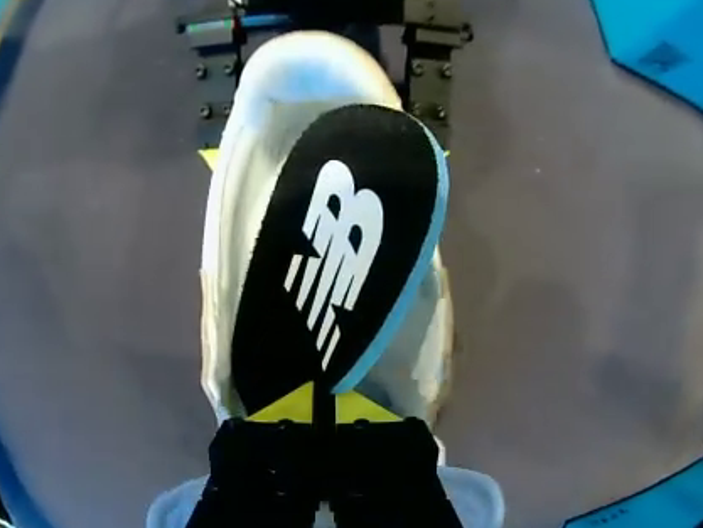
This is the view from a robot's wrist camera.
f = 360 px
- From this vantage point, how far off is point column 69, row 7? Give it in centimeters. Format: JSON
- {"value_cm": 19.5}
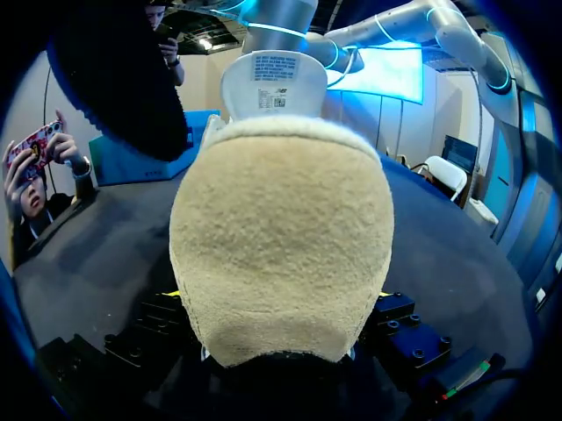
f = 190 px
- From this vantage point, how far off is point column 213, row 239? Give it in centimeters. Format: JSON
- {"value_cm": 4.7}
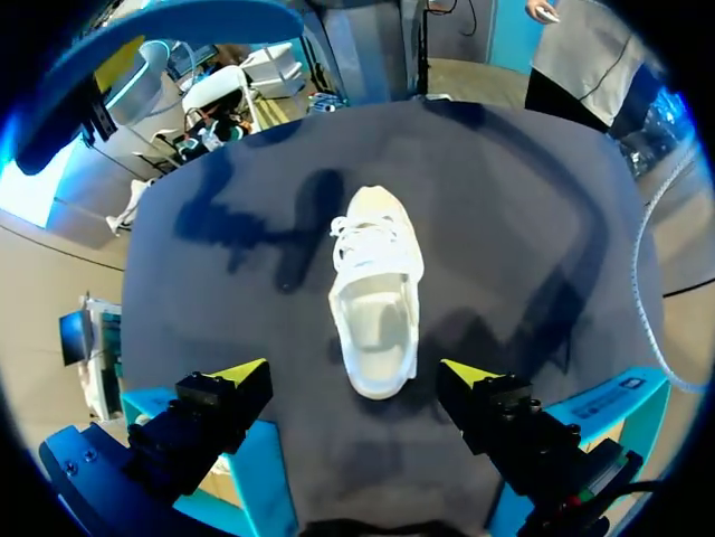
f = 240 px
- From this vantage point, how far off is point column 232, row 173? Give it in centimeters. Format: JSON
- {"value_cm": 47.1}
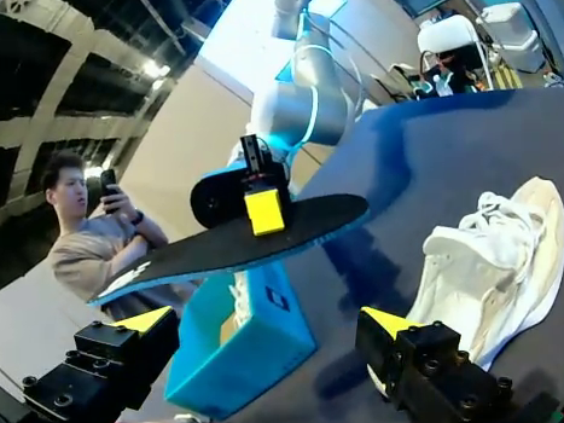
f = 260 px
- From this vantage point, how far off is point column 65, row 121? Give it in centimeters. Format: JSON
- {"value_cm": 315.1}
